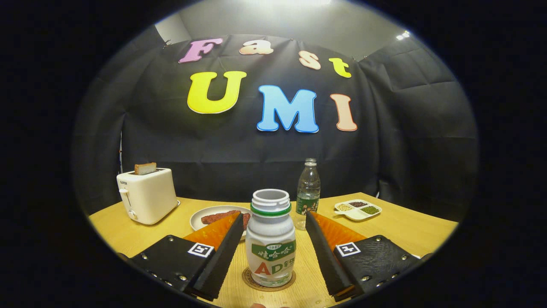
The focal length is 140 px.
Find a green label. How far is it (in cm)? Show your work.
Pixel: (308, 205)
Edges: (295, 205), (317, 206)
Apparent size = √((317 - 295)² + (206 - 205)²) = 22 px
Actual size ≈ 5.1 cm
Distance = focal length × actual size / apparent size = 140 × 5.1 / 22 = 32.5 cm
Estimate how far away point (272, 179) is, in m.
0.692
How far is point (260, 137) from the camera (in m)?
0.676
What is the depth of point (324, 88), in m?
0.735
